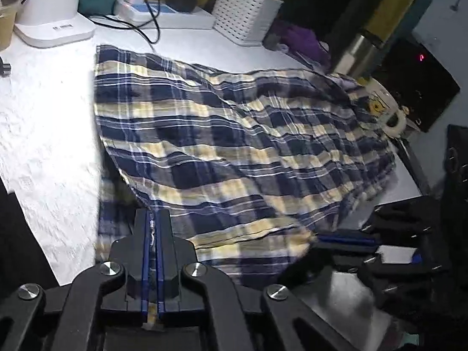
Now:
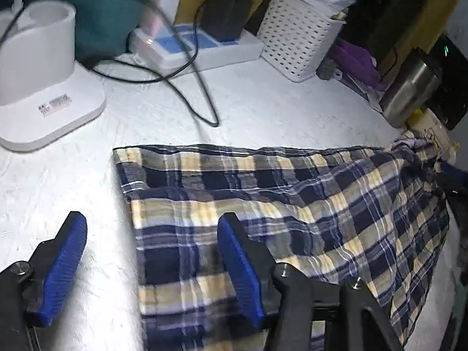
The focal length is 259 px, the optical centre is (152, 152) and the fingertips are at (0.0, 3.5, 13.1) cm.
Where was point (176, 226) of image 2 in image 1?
[118, 73]
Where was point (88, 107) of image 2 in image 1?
[83, 30]
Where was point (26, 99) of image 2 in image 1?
[45, 24]
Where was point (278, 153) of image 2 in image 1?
[209, 70]
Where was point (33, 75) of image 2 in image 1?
[53, 9]
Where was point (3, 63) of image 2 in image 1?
out of view
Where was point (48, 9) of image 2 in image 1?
out of view
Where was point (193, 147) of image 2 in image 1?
[144, 52]
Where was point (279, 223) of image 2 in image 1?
[192, 87]
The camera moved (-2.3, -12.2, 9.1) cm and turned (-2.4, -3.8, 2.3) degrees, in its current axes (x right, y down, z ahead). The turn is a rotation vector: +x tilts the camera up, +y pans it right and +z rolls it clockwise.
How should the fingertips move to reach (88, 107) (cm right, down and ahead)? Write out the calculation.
In image 1: (83, 30)
Lens distortion: too large to triangulate
Depth ≈ 19.3 cm
Right of the camera ≈ -4.9 cm
Down from the camera ≈ -3.5 cm
From the fingertips = (right, down, depth) - fingertips = (-4.9, -3.5, 19.3) - (0.0, 3.5, 13.1) = (-4.9, -7.0, 6.2) cm
Would closing now pinch that exact spot? no
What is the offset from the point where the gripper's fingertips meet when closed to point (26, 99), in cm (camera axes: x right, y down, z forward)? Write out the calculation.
In image 1: (45, 24)
Lens distortion: too large to triangulate
Depth ≈ 17.9 cm
Right of the camera ≈ -9.6 cm
Down from the camera ≈ -4.0 cm
From the fingertips = (right, down, depth) - fingertips = (-9.6, -4.0, 17.9) - (0.0, 3.5, 13.1) = (-9.6, -7.5, 4.8) cm
Would closing now pinch that exact spot? no
